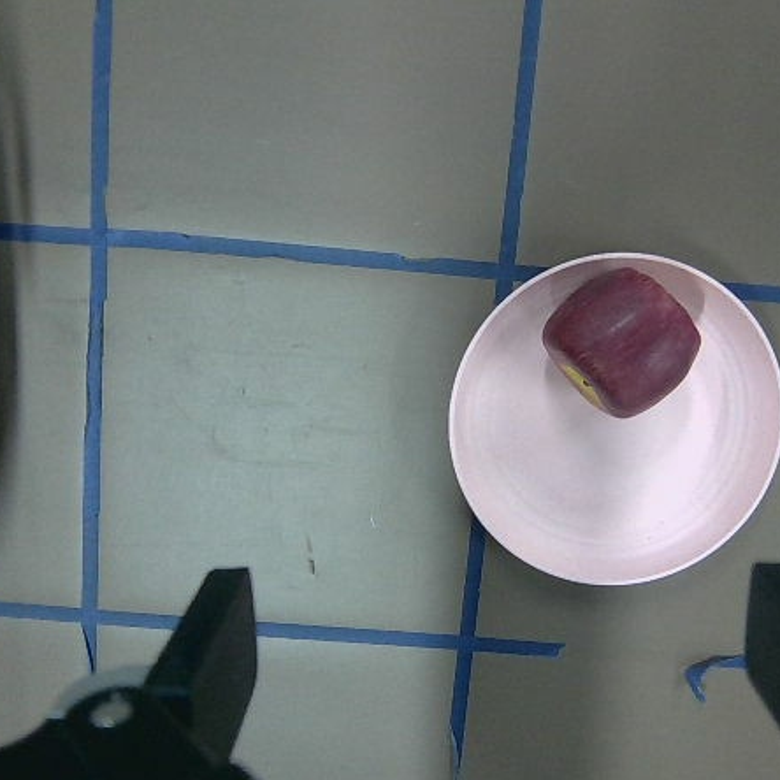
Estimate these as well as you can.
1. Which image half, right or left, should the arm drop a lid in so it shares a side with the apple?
right
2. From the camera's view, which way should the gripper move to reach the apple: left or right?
right
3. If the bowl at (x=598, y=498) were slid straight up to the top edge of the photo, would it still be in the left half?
no
